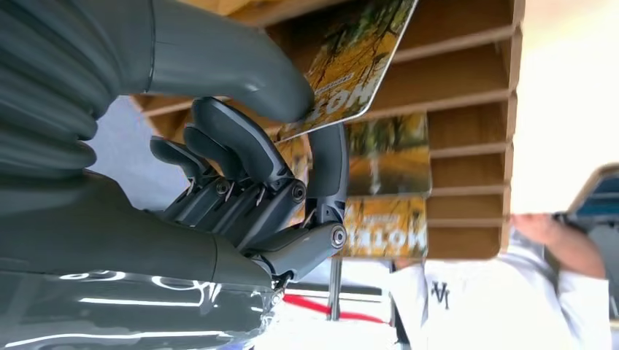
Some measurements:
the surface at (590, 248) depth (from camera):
76 cm.
